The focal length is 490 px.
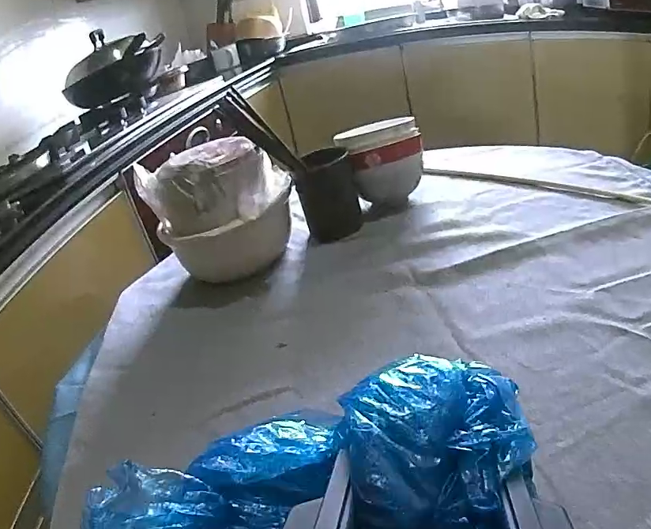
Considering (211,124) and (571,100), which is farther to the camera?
(571,100)

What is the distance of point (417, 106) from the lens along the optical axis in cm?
157.1

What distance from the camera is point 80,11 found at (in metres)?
1.383

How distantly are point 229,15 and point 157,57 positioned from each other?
864 millimetres

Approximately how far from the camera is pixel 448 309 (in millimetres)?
443

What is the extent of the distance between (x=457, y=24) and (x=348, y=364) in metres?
1.427

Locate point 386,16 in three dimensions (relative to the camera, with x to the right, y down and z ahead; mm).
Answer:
(218, -1108, 1941)

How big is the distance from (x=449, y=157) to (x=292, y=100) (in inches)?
39.49

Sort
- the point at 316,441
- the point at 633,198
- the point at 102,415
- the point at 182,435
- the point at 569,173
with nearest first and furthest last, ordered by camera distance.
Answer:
the point at 316,441
the point at 182,435
the point at 102,415
the point at 633,198
the point at 569,173

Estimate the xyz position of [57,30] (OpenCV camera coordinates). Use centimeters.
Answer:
(-90.8, -78.7, 128.3)

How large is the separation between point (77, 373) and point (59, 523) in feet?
0.713

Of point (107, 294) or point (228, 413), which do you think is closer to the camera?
point (228, 413)

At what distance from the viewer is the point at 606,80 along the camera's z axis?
4.490ft

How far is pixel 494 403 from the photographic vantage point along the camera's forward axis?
10.7cm

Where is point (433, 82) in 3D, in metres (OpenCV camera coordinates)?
(0.334, -0.620, 1.524)

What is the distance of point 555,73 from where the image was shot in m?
1.408

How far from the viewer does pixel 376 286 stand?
506mm

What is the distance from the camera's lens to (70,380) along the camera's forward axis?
0.507m

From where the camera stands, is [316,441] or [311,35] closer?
[316,441]

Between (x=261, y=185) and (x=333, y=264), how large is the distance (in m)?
0.127

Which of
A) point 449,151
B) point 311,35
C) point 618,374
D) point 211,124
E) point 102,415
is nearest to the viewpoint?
point 618,374

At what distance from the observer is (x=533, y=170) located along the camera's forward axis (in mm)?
675

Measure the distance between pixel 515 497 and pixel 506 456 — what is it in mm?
12
